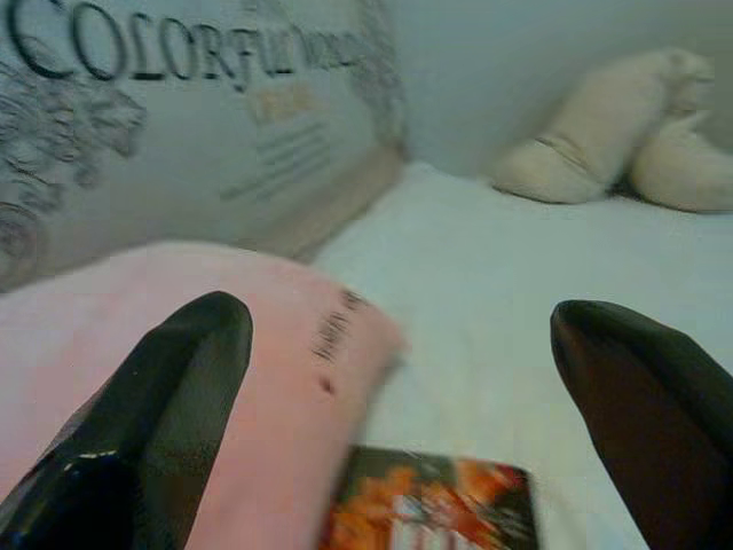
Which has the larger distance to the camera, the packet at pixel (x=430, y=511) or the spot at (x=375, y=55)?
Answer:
My answer is the spot at (x=375, y=55).
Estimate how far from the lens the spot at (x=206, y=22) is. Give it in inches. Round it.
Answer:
20 in or so.
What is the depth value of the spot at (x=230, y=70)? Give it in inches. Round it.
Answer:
That's 22 in.
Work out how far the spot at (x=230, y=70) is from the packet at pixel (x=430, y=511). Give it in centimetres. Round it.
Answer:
It comes to 52 cm.
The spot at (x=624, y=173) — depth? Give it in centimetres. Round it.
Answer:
Its depth is about 83 cm.
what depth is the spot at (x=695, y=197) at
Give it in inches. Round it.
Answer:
The spot at (x=695, y=197) sits about 32 in away.
